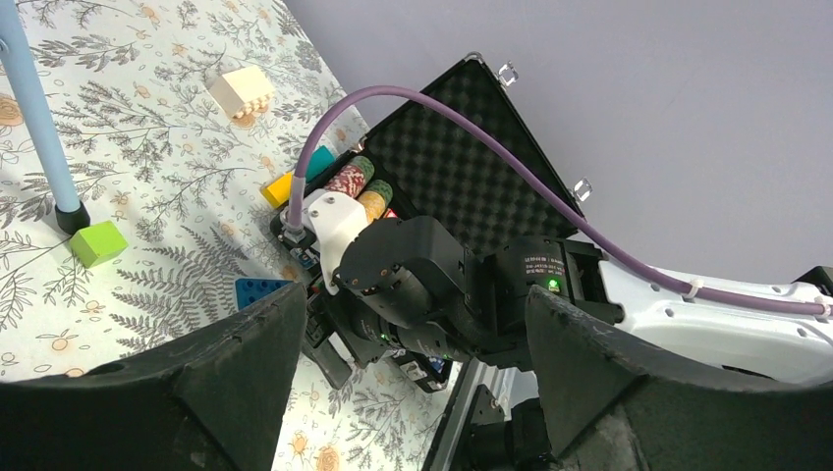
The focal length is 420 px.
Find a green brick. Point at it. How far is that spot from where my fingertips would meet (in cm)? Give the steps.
Where the fingertips would meet: at (412, 293), depth ≈ 14.9 cm
Green brick: at (96, 242), depth ≈ 31.5 cm
Forward = object depth - fingertip depth = 31.5 - 14.9 = 16.6 cm
Right of the fingertips ≈ -24.1 cm
Down from the fingertips ≈ -1.7 cm
Straight-line distance = √(forward² + right² + down²) = √(16.6² + (-24.1)² + (-1.7)²) = 29.3 cm
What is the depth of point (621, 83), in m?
0.604
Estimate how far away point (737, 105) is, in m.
0.568
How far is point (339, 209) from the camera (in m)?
0.339
